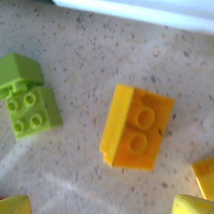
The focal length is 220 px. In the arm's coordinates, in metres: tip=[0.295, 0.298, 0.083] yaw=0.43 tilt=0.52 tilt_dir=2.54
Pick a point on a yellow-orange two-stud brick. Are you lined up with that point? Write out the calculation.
Yellow-orange two-stud brick: pixel (136, 128)
Spot straight below the gripper: (128, 169)
Error right in the image ≈ 0.009 m
Error up in the image ≈ 0.032 m
Image right, in the arm's axes = (cos(yaw), sin(yaw)) = (cos(0.43), sin(0.43)) = (0.909, 0.417)
Image up, in the arm's axes = (-sin(yaw), cos(yaw)) = (-0.417, 0.909)
Move = error right × image right + error up × image up = 0.009 × (0.909, 0.417) + 0.032 × (-0.417, 0.909) = (-0.005, 0.033) m
Target = tip + move = (0.295, 0.298) + (-0.005, 0.033) = (0.290, 0.331) m
Distance to move = √((-0.005)² + 0.033²) = 0.033 m
Lined up (within 0.02 m)? 0.033 ≥ 0.02, so no
